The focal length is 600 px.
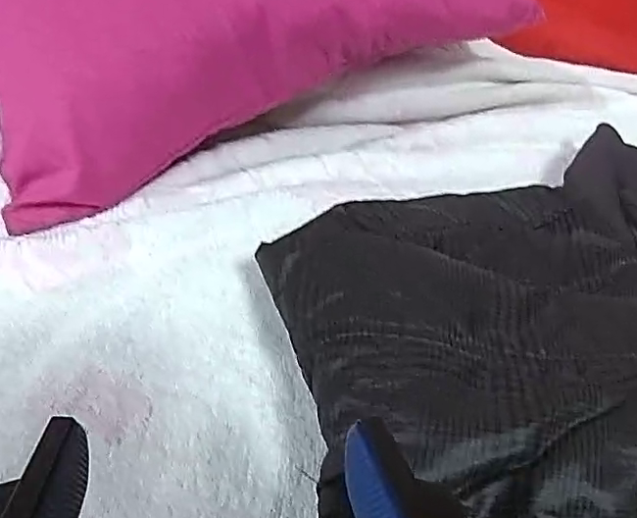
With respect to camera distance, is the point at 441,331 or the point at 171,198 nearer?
the point at 441,331

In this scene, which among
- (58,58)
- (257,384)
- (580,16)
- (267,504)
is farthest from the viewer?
(580,16)

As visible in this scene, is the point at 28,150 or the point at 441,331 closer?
the point at 441,331

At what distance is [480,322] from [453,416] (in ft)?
0.168

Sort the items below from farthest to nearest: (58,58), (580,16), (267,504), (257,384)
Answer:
(580,16) > (58,58) > (257,384) > (267,504)

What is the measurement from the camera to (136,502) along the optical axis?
8.23 inches

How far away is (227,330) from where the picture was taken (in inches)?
11.11

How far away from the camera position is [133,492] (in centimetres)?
21.2

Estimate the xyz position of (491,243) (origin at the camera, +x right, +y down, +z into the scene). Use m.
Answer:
(0.095, -0.008, 0.317)

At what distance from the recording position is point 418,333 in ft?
0.737

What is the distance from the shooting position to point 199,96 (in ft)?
1.137

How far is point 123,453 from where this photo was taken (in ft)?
0.738

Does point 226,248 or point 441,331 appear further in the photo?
point 226,248

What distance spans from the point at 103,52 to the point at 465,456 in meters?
0.294

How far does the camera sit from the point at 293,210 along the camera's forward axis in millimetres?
359

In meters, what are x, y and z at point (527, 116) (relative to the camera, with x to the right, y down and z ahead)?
(0.182, -0.120, 0.480)

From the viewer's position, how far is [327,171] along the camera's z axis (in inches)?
15.65

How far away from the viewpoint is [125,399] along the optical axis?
0.245 m

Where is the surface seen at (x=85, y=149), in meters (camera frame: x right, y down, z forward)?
(-0.136, -0.066, 0.331)

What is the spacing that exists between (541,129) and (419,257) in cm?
26.6

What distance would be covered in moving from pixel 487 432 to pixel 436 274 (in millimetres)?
84

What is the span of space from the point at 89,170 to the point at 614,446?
30.7cm

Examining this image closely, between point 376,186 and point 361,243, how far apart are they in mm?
121
